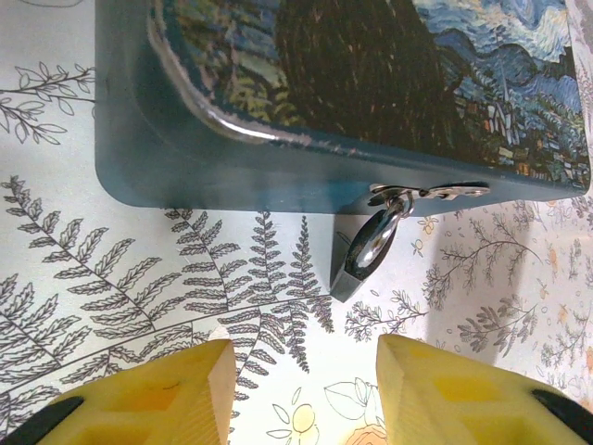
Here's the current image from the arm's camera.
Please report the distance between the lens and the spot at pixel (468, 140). 89 millimetres
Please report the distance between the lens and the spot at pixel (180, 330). 114 millimetres
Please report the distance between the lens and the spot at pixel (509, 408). 58 millimetres
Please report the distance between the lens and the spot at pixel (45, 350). 93 millimetres
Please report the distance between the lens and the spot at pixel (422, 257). 194 millimetres
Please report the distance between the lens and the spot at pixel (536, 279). 277 millimetres
